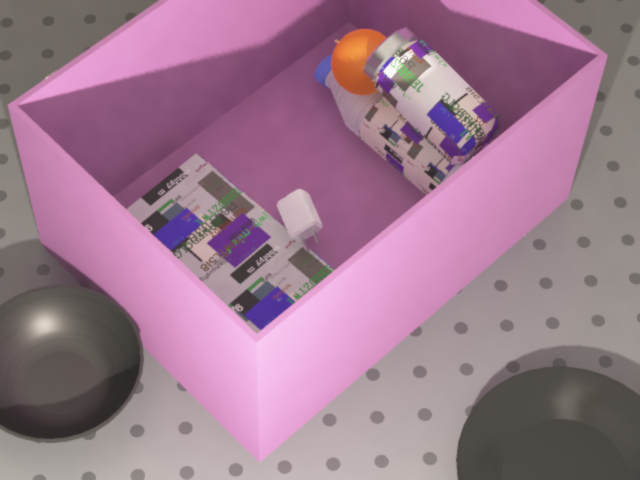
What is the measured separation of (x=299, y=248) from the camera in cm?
148.4

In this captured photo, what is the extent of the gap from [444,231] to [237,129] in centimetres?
30.8

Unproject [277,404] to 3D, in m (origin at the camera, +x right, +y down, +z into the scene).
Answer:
(-0.035, 0.135, 1.335)

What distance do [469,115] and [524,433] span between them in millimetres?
282

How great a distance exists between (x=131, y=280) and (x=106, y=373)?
0.12 metres

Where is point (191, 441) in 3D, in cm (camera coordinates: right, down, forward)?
(-11.2, 17.5, 140.9)

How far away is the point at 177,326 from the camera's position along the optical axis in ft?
4.39

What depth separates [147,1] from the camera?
166.5 cm

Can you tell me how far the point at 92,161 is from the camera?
4.811 feet

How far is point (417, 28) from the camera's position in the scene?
1.56m

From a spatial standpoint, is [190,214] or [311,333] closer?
[311,333]

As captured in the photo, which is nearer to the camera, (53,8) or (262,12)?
(262,12)

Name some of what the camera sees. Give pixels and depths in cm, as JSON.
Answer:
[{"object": "charger", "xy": [300, 216], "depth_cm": 147.3}]

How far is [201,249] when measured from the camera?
1.48m

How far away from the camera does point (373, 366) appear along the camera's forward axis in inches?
57.11

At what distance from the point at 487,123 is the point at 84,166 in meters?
0.36

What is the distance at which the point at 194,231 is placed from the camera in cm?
149.2

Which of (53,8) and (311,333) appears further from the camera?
(53,8)
